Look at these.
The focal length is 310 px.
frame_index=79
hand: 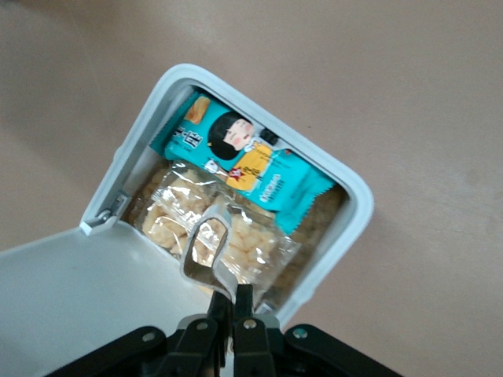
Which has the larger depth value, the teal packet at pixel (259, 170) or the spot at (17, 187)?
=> The farther one is the spot at (17, 187).
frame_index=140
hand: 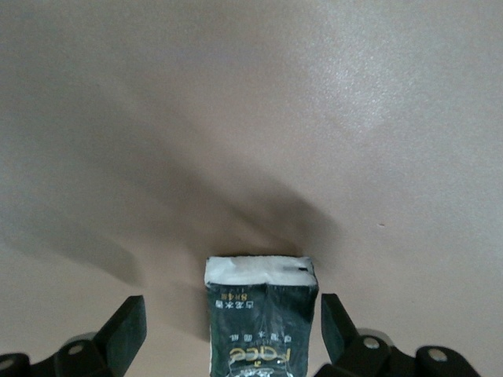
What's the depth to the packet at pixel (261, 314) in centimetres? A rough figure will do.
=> Around 14 cm.
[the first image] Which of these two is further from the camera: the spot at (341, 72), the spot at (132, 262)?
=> Looks like the spot at (341, 72).
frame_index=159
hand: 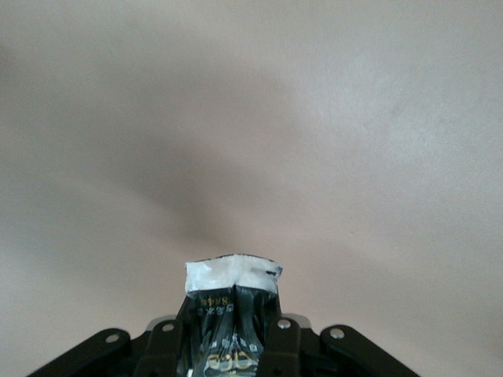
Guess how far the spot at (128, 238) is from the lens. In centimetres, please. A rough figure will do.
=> I'd estimate 30 cm.
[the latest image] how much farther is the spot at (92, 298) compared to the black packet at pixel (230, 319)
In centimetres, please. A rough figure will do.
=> By about 19 cm.
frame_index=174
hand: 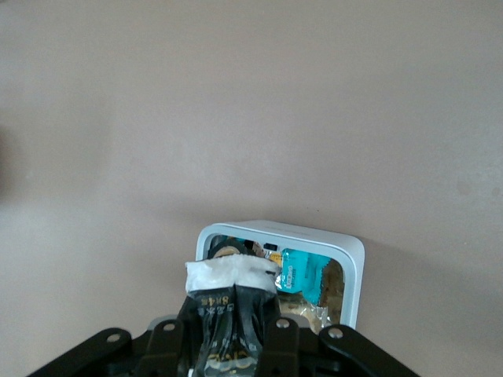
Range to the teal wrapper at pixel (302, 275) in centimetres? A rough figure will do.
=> Around 27 cm.
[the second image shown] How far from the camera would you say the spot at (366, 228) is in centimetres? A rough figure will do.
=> Roughly 15 cm.
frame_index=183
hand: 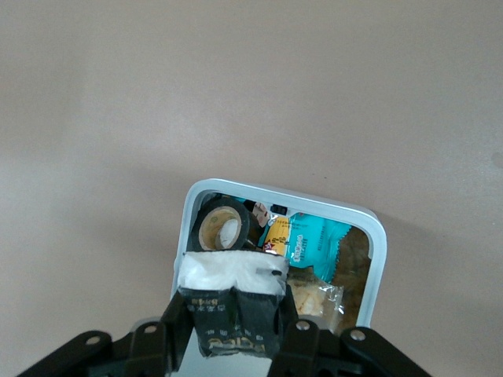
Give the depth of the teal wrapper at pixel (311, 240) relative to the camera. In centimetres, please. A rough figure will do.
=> 22 cm.
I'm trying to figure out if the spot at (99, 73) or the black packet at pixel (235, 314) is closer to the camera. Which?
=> The black packet at pixel (235, 314) is closer.
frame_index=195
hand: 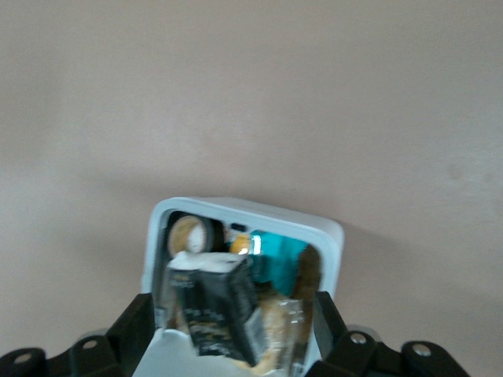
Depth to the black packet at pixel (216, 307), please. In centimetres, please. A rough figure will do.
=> About 20 cm from the camera.
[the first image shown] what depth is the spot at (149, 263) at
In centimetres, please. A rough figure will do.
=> It's about 24 cm away.
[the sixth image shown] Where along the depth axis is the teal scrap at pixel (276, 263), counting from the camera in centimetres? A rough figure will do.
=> It's roughly 23 cm from the lens.
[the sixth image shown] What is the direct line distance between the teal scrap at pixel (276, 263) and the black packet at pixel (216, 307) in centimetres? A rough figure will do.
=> About 5 cm, straight-line.
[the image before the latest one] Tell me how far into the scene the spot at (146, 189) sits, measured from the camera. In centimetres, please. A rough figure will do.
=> Its depth is about 40 cm.
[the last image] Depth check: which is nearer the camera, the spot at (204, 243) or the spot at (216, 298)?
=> The spot at (216, 298) is closer.
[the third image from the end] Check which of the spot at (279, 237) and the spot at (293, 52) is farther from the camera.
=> That's the spot at (293, 52).
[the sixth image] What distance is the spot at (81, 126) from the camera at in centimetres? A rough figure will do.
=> I'd say 43 cm.
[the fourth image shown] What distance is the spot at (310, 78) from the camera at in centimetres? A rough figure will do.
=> Maybe 38 cm.
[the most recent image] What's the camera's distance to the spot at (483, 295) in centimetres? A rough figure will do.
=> I'd say 27 cm.
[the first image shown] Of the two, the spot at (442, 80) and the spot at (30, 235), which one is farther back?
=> The spot at (30, 235) sits farther back.
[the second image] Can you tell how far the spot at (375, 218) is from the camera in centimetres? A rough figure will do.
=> Somewhere near 15 cm.
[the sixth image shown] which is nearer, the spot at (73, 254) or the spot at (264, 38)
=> The spot at (264, 38) is nearer the lens.
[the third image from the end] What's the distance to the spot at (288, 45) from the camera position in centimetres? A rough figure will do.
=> The spot at (288, 45) sits about 39 cm away.
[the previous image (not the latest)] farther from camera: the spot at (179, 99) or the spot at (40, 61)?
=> I think the spot at (40, 61).
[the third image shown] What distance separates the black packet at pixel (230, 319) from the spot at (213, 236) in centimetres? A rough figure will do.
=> Around 15 cm, point to point.
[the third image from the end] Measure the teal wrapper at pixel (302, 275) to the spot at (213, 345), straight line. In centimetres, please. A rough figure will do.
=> Somewhere around 14 cm.
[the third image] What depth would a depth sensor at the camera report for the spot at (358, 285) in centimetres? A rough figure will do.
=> That's 29 cm.
